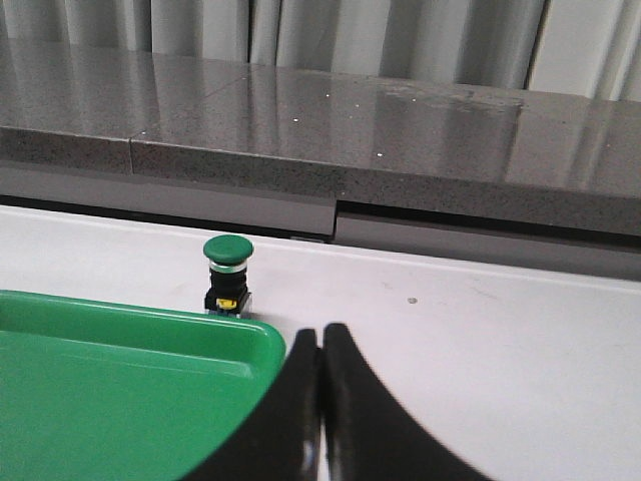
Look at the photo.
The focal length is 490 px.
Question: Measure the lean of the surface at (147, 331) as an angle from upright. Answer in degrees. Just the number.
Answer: 24

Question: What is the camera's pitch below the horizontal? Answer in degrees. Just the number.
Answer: 28

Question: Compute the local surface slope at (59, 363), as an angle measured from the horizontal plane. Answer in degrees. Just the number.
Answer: 1

